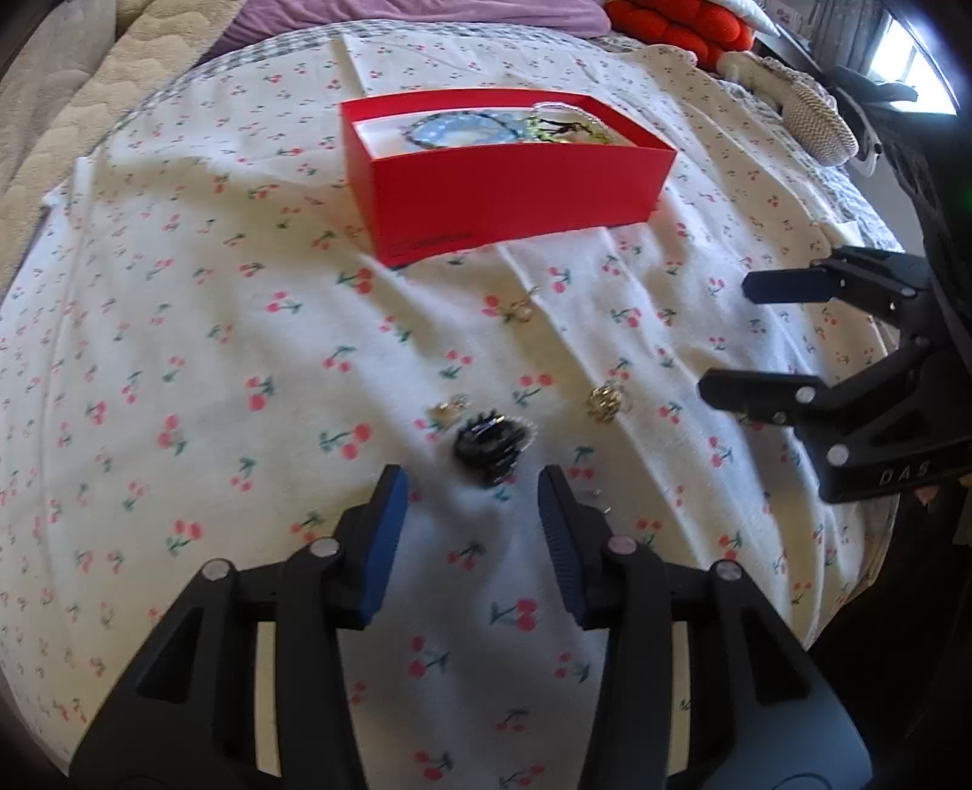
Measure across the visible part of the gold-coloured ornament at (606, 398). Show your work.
True size ≈ 1.6 cm
Opposite edges: (595, 418), (614, 384)
Size in the image = √((614 - 595)² + (418 - 384)²) = 39 px
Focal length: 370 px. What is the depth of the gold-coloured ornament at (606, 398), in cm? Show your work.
Depth = focal length × true size / size in the image = 370 × 1.6 / 39 = 15.2 cm
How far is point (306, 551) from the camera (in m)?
0.075
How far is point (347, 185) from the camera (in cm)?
20.1
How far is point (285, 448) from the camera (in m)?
0.124
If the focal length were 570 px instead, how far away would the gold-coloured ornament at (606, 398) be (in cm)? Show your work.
Depth = focal length × true size / size in the image = 570 × 1.6 / 39 = 23.4 cm
